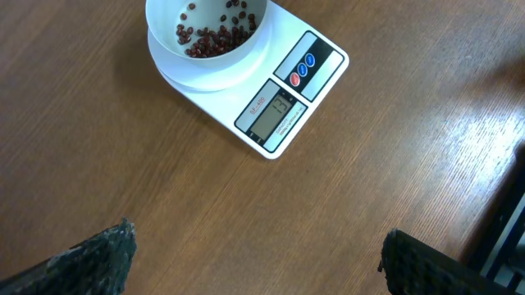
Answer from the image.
For the fingers to line up with the blue MODE button at pixel (310, 58), the hand should shift 5 cm right.
Seen from the camera, the blue MODE button at pixel (310, 58) lies at a depth of 31 cm.
Along the gripper's pointing direction, the scale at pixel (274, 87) lies ahead of the fingertips by 23 cm.
Measured against the claw, the scale lies right.
